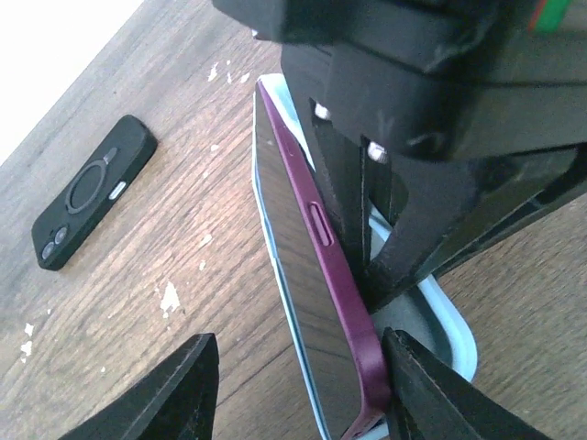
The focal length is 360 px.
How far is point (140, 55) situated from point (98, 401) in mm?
366

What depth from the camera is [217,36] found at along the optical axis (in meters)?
0.33

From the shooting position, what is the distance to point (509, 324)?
130 mm

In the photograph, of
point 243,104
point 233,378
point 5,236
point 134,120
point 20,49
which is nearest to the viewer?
point 233,378

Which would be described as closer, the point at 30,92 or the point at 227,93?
the point at 227,93

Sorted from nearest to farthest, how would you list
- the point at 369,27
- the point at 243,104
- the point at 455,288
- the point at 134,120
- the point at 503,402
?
the point at 369,27 → the point at 503,402 → the point at 455,288 → the point at 243,104 → the point at 134,120

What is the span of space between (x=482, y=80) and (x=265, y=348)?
166 millimetres

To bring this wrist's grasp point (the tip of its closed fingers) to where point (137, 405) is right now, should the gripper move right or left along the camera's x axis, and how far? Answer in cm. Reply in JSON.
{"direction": "left", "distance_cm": 2.8}

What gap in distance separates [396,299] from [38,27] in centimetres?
57.4

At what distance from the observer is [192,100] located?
310 millimetres

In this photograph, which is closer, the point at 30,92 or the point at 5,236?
the point at 5,236

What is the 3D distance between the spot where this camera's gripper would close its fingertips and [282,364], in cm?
8.2

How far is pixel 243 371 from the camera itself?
7.06 inches

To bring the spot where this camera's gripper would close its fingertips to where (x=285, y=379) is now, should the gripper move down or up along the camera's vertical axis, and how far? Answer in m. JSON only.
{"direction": "down", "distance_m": 0.038}

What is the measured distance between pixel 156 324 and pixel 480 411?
0.21 metres

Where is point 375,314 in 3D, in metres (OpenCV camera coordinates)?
(0.025, 0.029, 0.113)

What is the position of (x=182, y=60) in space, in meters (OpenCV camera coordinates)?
(-0.114, -0.162, 0.353)

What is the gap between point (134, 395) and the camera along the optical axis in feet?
0.21

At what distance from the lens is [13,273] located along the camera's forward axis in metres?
0.36

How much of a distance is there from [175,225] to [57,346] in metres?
0.14

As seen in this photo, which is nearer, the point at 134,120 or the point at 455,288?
the point at 455,288

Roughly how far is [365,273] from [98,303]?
0.24 m

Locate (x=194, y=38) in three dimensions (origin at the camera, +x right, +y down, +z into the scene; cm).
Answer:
(-10.3, -18.6, 35.7)

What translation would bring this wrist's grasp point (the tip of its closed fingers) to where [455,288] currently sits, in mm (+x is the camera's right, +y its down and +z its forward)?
(63, -9, 49)

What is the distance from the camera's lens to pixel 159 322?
22.4cm

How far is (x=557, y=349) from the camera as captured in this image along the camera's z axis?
12.0 centimetres

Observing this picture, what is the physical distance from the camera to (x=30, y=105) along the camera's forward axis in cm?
50.5
